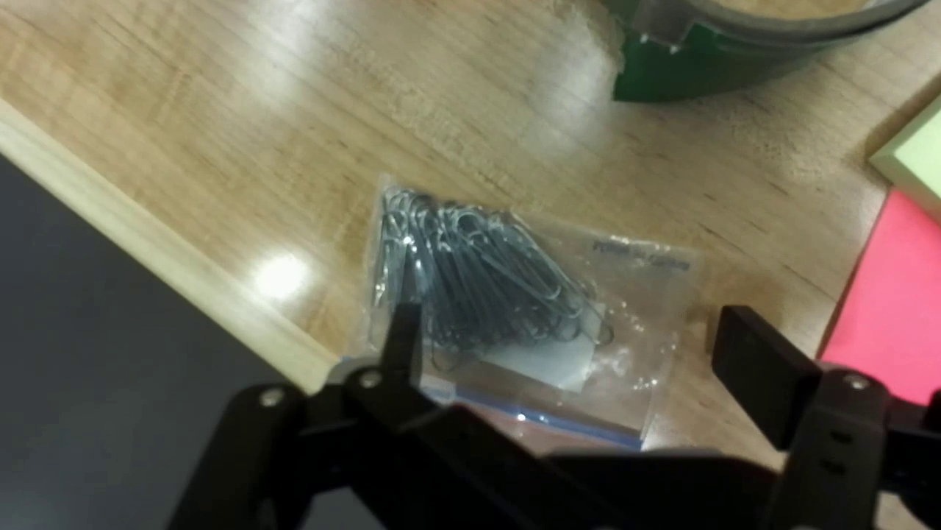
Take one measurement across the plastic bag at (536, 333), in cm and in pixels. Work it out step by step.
Real size ~ 10.4 cm
Endpoints: (368, 294), (671, 364)
Size in pixels = sqrt((671 - 368)**2 + (364 - 294)**2) = 311 px
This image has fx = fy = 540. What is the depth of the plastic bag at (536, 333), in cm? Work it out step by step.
Distance from the camera = focal length * real size / size in pixels = 540 * 10.4 / 311 = 18.1 cm
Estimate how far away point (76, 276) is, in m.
0.224
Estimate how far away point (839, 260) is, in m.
0.157
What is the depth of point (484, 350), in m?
0.184
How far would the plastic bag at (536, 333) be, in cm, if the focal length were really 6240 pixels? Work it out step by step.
Distance from the camera = focal length * real size / size in pixels = 6240 * 10.4 / 311 = 208.7 cm
